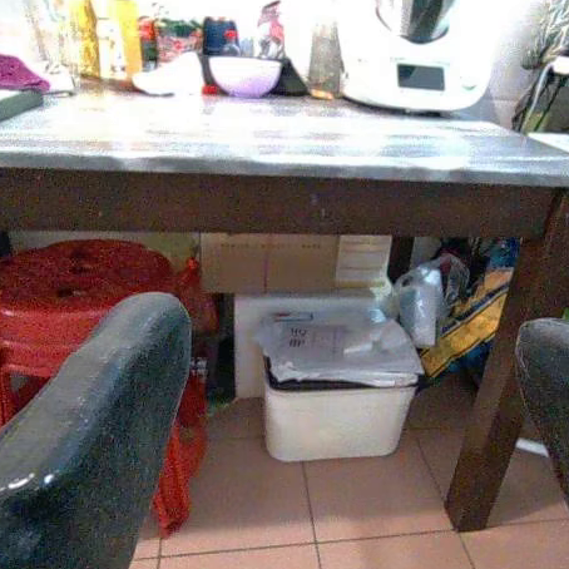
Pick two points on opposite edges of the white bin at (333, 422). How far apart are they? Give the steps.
Physical size ≈ 28.2 cm
Opposite edges: (266, 419), (401, 426)
Apparent size = √((401 − 266)² + (426 − 419)²) = 135 px
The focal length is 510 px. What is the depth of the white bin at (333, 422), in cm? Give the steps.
Distance = focal length × physical size ÷ apparent size = 510 × 28.2 ÷ 135 = 106.5 cm
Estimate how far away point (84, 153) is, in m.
0.49
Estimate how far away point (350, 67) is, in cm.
89.6
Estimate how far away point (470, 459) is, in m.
0.90
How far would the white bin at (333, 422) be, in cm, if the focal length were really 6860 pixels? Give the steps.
Distance = focal length × physical size ÷ apparent size = 6860 × 28.2 ÷ 135 = 1433.0 cm
